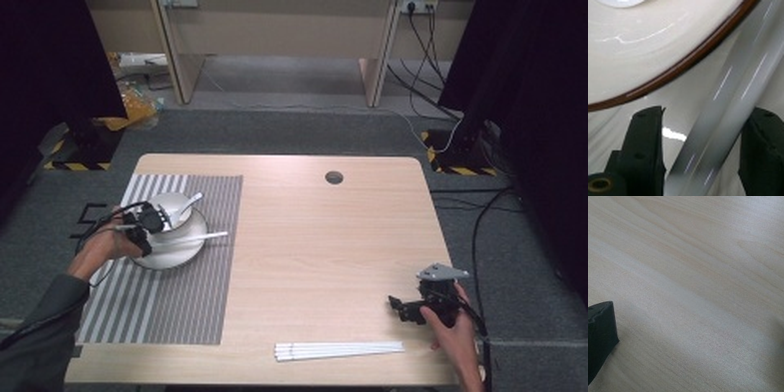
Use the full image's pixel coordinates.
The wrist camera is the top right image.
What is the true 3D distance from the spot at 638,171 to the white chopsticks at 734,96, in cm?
Around 4.0 cm, point to point.

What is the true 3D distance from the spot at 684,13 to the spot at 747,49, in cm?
Around 2.5 cm, point to point.

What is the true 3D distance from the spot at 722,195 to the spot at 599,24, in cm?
Around 7.9 cm, point to point.

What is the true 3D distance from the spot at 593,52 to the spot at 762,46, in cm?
Around 5.6 cm, point to point.

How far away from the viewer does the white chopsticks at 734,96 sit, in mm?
Roughly 97 mm.

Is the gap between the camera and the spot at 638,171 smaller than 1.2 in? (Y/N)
N

